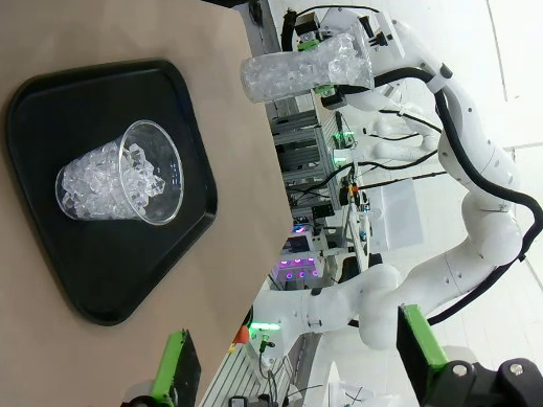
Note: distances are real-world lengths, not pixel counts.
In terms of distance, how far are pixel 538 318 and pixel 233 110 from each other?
3.40 meters

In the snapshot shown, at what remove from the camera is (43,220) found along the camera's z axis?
12.40 inches

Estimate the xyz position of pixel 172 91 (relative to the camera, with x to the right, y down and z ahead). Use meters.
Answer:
(-0.155, -0.173, 0.554)

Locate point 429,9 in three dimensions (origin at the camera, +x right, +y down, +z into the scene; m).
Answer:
(1.552, -1.970, 3.223)

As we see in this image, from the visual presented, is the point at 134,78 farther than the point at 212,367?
No

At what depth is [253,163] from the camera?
84.9cm

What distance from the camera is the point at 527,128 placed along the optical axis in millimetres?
3323

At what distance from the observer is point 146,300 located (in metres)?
0.45

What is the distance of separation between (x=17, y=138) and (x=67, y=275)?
0.14 metres

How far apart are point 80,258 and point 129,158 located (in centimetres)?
11.9

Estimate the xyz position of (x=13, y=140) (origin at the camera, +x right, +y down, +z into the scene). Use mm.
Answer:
(-229, -57, 276)

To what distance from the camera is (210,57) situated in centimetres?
69.4

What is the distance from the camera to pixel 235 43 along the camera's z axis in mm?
824

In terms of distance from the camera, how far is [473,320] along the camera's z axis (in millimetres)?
3195

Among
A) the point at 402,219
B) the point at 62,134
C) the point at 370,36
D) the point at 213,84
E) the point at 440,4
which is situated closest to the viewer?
the point at 62,134

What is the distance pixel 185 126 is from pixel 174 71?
0.293 ft

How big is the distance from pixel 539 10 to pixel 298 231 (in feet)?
10.86

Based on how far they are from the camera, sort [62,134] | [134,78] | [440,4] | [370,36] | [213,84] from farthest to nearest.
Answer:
[440,4]
[213,84]
[370,36]
[134,78]
[62,134]

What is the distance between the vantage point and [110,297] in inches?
15.23

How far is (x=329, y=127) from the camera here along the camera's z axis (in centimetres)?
270.5

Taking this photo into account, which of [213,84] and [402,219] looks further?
[402,219]

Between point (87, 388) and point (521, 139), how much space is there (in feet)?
14.10

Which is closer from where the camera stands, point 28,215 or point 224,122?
point 28,215
